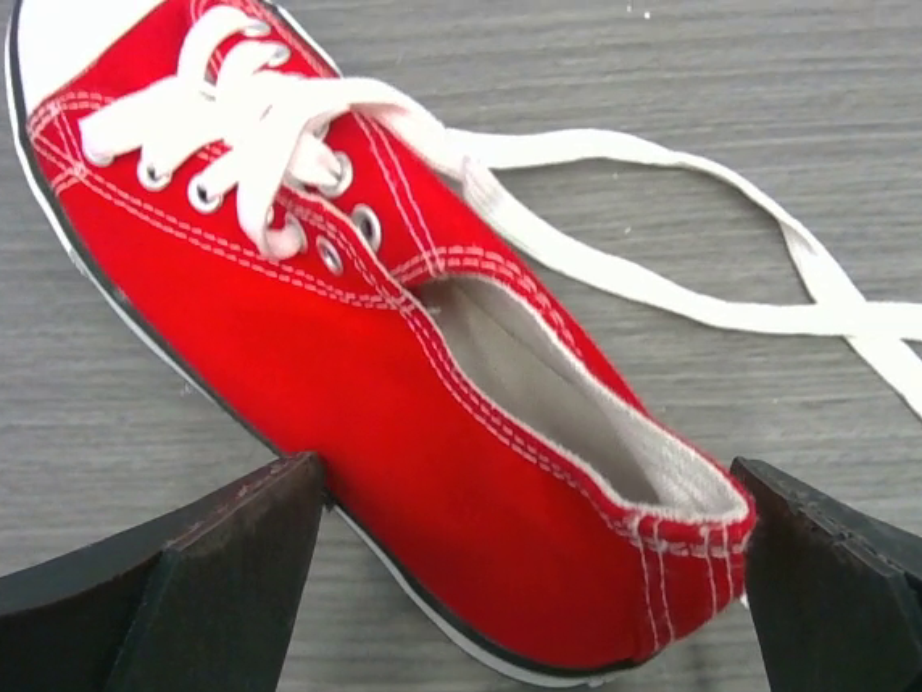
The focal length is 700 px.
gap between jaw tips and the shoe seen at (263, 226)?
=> 74 mm
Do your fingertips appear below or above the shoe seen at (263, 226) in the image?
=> below
